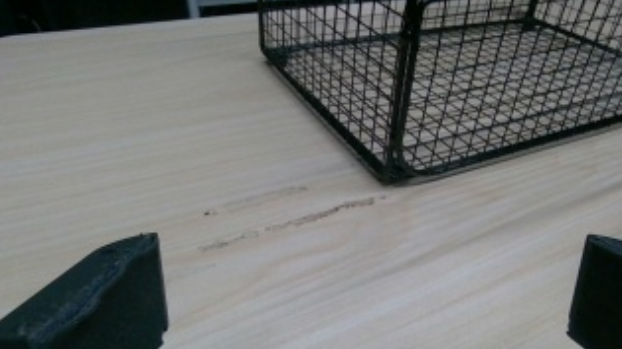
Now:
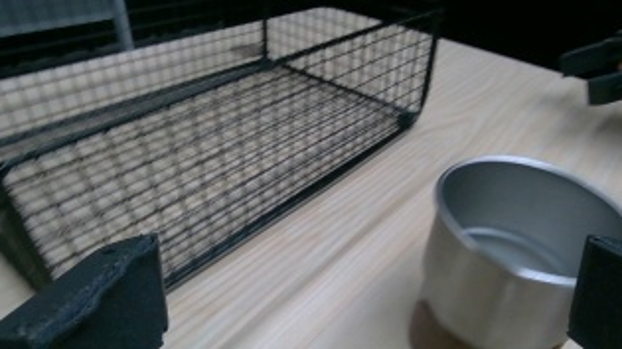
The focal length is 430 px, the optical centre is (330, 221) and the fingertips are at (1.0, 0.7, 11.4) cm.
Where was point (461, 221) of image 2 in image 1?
out of view
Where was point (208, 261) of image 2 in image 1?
[491, 157]
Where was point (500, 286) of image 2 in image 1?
out of view
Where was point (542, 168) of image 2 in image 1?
out of view
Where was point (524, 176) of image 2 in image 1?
out of view
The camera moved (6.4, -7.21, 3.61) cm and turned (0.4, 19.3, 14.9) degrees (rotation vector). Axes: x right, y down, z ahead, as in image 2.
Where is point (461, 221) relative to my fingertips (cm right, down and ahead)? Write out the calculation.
In image 1: out of view, so can't triangulate
Depth ≈ 21.3 cm
Right of the camera = (x - centre x) × depth / focal length = (461 - 330) × 21.3 / 430 = 6.5 cm
Down from the camera = (y - centre y) × depth / focal length = (221 - 221) × 21.3 / 430 = 0.0 cm
Offset = (right, down, depth) - fingertips = (6.5, 0.0, 21.3) - (1.0, 0.7, 11.4) = (5.5, -0.7, 9.9) cm
Between the fingers? no
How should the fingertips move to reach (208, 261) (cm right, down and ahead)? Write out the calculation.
In image 1: (491, 157)
Lens distortion: small
Corrected for the turn = (491, 157) rotated by (-0.4, -19.3, -14.9) degrees = (321, 145)
Disparity in y = 145 - 261 = -116 px
Pixels from centre = 145 - 221 = -76 px
Depth = (focal length × move down - pixels from centre × move ahead) / disparity = (430 × (-7.21) - (-76) × 3.61) / (-116) = (-3100.3 - (-274.36)) / (-116) = -2825.94 / (-116) = 24.4 cm
Right of the camera = (x - centre x) × depth / focal length = (208 - 330) × 24.4 / 430 = -6.9 cm
Down from the camera = (y - centre y) × depth / focal length = (261 - 221) × 24.4 / 430 = 2.3 cm
Offset = (right, down, depth) - fingertips = (-6.9, 2.3, 24.4) - (1.0, 0.7, 11.4) = (-7.9, 1.6, 13.0) cm
Between the fingers? no
